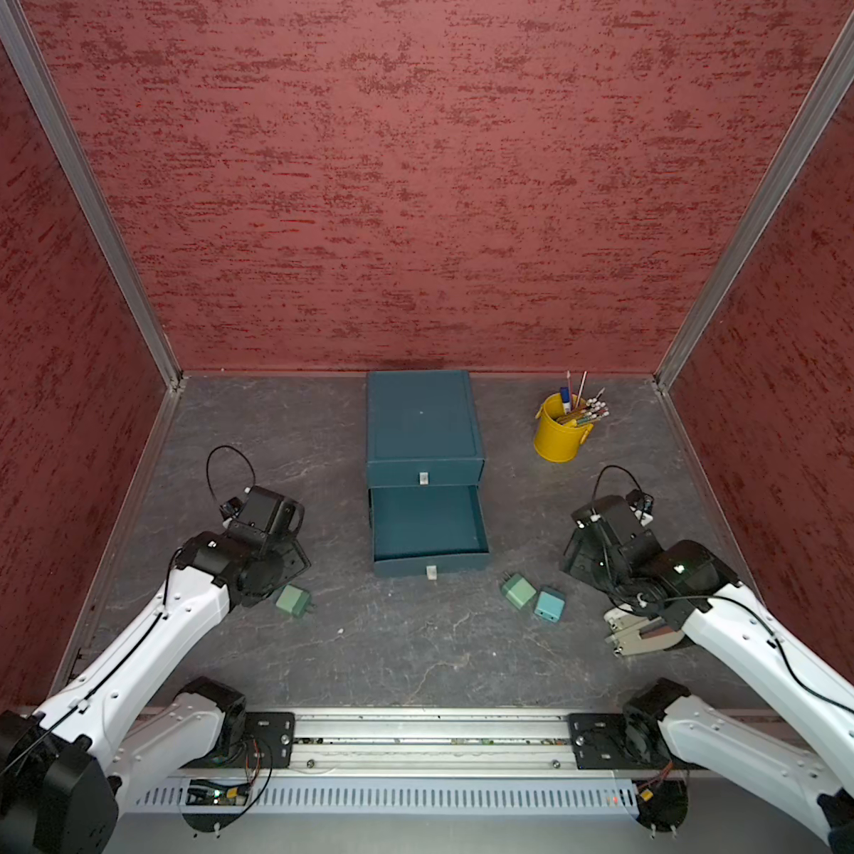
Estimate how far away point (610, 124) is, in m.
0.832
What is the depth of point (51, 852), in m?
0.385
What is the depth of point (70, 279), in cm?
89.6
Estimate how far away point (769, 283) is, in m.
0.930
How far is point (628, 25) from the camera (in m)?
0.733
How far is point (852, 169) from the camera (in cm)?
76.1
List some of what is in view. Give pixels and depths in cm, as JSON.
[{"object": "cyan blue plug", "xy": [550, 606], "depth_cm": 86.7}, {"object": "upper teal drawer", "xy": [395, 472], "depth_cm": 82.8}, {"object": "dark teal drawer cabinet", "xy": [430, 477], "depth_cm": 83.1}, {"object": "pens in cup", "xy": [585, 409], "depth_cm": 95.1}, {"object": "dark green plug", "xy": [292, 599], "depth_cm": 86.8}, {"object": "yellow pen cup", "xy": [557, 442], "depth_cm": 103.9}]
